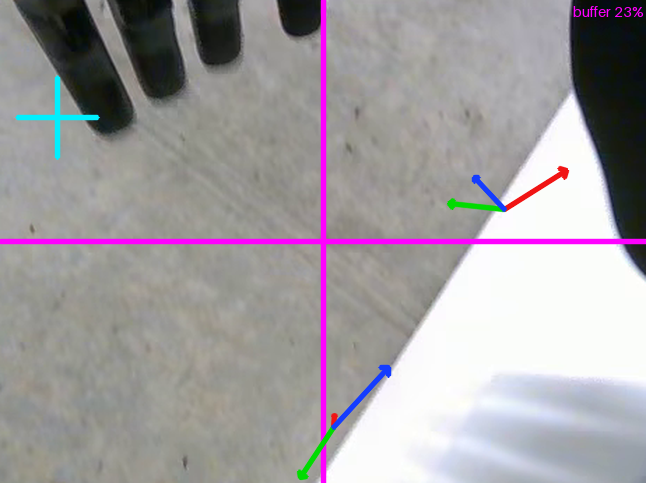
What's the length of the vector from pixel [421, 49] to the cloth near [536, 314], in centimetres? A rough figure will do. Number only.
34
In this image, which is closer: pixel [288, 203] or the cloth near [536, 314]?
cloth near [536, 314]
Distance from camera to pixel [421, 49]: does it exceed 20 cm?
yes
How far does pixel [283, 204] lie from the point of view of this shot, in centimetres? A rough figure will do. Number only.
50
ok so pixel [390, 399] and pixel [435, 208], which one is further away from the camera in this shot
pixel [435, 208]
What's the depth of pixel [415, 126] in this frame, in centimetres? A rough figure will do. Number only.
55
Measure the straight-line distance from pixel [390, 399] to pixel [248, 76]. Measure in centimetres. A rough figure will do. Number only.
32
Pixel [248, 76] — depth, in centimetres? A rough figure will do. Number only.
51
